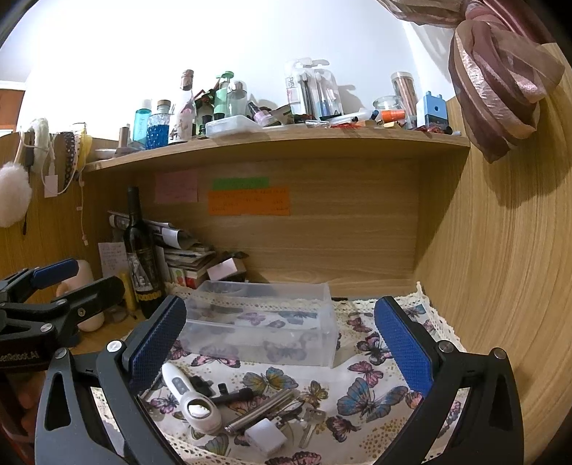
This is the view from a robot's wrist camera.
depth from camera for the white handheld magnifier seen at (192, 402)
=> The white handheld magnifier seen at (192, 402) sits about 19.1 cm away.
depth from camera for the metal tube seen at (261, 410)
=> The metal tube seen at (261, 410) sits about 21.2 cm away.
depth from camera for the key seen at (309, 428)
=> The key seen at (309, 428) sits about 18.8 cm away.
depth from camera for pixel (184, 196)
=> Pixel (184, 196) sits about 55.4 cm away.
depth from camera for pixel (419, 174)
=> Pixel (419, 174) sits about 46.2 cm away.
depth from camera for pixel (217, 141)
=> Pixel (217, 141) sits about 29.9 cm away.
